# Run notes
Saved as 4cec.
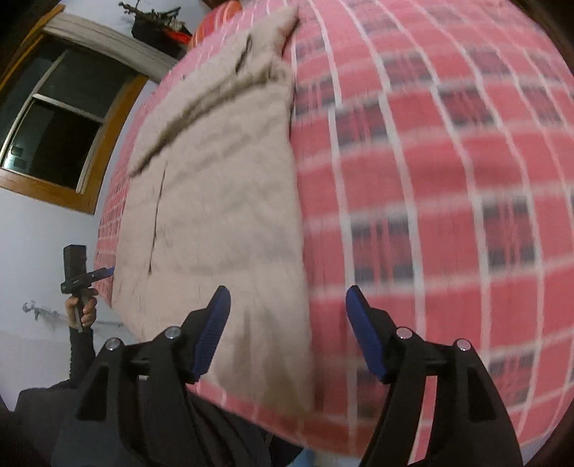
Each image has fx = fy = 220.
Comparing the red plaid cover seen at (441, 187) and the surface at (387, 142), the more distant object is the surface at (387, 142).
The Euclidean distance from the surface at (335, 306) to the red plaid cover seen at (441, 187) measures 10.7 cm.
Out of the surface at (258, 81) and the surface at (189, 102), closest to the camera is the surface at (258, 81).
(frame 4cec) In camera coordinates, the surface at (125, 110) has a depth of 145.5 cm.
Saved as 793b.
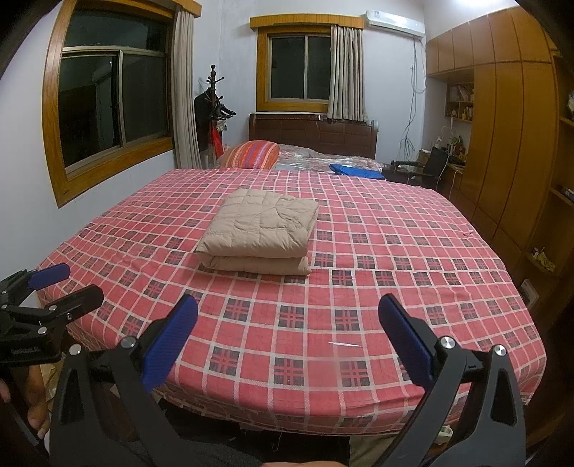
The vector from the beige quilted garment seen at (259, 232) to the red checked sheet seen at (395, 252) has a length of 35.4 cm.
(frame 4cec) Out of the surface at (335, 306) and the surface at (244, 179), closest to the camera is the surface at (335, 306).
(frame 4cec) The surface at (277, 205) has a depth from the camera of 18.0 cm.
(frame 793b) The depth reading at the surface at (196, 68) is 210.1 cm.
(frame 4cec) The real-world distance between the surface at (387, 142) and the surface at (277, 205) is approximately 10.0 cm.
